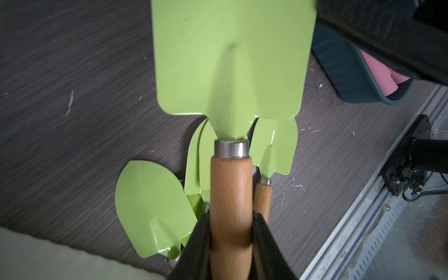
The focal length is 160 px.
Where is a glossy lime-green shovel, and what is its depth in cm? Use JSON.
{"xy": [154, 211], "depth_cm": 16.5}
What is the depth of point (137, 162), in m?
0.17
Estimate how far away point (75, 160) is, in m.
0.15
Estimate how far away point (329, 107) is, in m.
0.27
